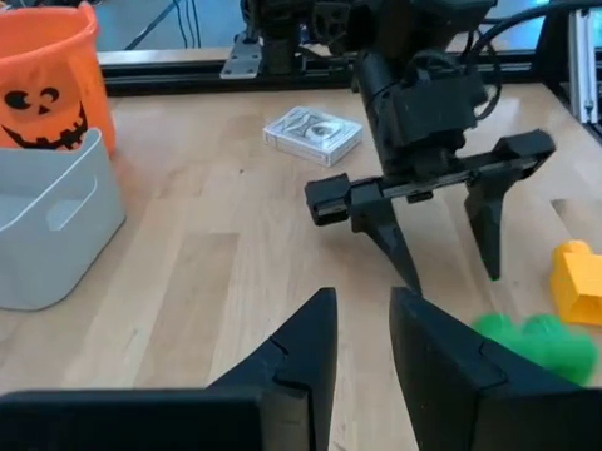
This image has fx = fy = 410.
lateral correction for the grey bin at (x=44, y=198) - left
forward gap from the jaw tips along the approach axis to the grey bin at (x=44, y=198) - 16.4 cm
